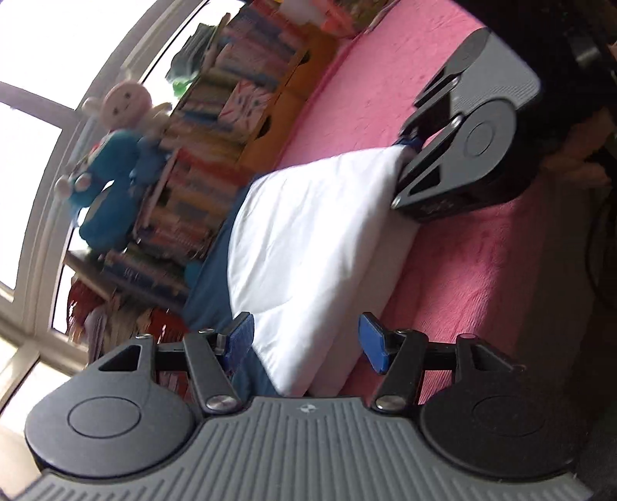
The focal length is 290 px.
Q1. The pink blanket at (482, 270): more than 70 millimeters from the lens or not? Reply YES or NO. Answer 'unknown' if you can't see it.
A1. YES

